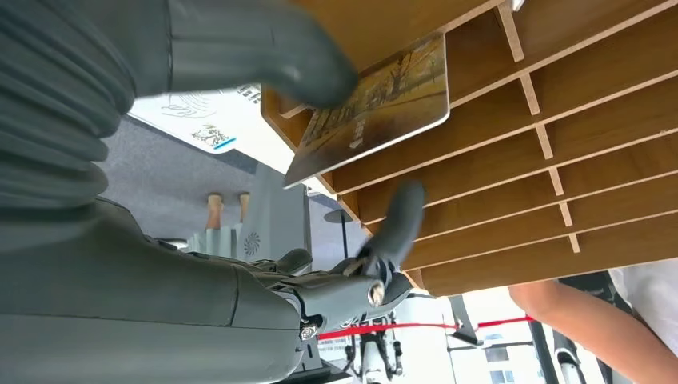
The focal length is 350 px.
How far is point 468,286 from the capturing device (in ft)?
0.757

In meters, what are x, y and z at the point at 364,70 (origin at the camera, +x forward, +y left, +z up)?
(0.143, -0.011, 0.052)

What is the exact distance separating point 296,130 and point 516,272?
16.0cm

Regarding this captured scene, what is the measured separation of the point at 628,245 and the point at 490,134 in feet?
0.363

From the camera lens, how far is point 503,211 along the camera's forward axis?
184mm

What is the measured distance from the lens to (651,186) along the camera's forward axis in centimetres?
16.9

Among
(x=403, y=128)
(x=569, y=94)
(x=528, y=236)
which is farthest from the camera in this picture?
(x=528, y=236)

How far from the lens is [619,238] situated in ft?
0.616

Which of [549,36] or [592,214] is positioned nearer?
[549,36]

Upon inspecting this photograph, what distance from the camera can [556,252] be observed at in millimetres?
204

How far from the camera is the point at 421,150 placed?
0.550 ft

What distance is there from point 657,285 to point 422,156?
0.739 meters

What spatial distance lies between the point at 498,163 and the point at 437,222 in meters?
0.051

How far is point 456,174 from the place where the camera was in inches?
7.10

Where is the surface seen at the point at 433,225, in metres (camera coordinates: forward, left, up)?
(0.205, -0.057, -0.017)

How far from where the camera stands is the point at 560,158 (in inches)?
6.05

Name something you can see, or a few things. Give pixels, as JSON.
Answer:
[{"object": "key card", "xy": [376, 105]}]
